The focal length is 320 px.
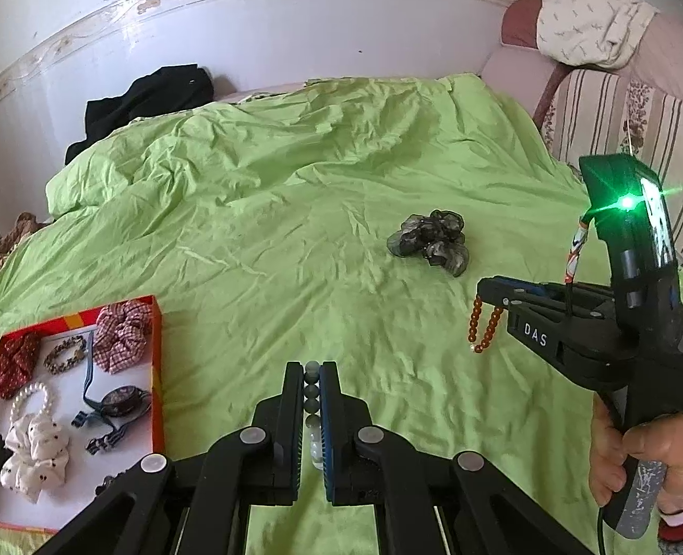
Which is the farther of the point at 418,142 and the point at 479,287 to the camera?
the point at 418,142

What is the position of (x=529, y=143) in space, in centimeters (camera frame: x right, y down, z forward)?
(43.3, -30.5, 59.4)

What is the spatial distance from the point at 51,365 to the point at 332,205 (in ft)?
1.547

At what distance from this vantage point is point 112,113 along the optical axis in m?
0.537

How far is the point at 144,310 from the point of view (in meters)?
0.308

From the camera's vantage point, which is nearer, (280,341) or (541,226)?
(280,341)

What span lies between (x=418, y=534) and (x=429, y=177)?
59.2 cm

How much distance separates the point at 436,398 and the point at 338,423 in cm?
20.0

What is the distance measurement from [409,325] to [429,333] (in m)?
0.023

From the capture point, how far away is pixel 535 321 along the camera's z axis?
14.3 cm

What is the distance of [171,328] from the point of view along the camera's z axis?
0.324 metres

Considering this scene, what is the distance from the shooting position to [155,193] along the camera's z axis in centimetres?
50.5

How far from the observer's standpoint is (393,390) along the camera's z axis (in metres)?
0.263

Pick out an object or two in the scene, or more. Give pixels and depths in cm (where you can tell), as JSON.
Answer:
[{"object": "black garment", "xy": [148, 102], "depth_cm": 55.9}, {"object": "pale grey-white bead string", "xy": [312, 399]}, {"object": "striped sofa", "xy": [654, 149]}, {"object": "red-rimmed tray", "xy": [157, 357], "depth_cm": 27.1}]

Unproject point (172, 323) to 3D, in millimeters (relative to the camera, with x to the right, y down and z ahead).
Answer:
(-193, 52, 330)

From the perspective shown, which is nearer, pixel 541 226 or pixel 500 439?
pixel 500 439

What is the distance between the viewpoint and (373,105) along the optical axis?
1.860ft

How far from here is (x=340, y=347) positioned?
0.974 feet
